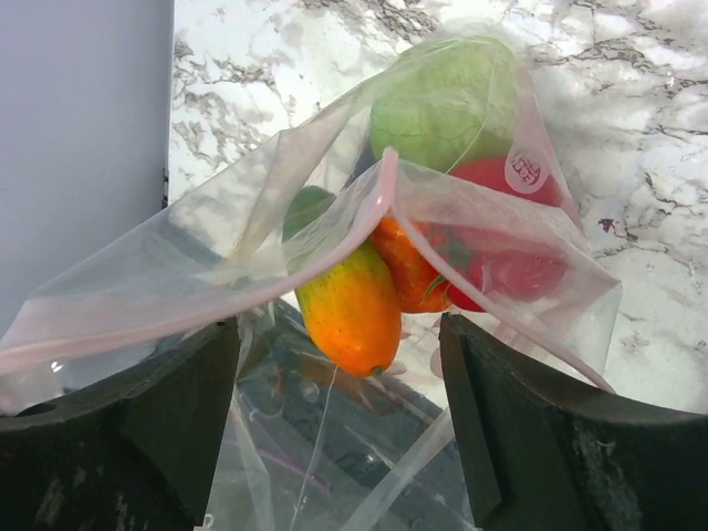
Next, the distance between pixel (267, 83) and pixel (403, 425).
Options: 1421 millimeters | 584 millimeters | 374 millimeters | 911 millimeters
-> 374 millimeters
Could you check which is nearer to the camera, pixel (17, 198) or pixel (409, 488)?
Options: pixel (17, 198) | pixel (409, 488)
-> pixel (409, 488)
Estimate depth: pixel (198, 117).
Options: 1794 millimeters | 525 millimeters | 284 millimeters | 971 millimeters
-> 525 millimeters
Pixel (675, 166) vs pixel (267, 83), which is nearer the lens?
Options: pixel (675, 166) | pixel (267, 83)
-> pixel (675, 166)
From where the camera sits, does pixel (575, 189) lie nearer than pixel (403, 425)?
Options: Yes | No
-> Yes
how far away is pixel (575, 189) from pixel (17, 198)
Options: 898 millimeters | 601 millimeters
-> 601 millimeters
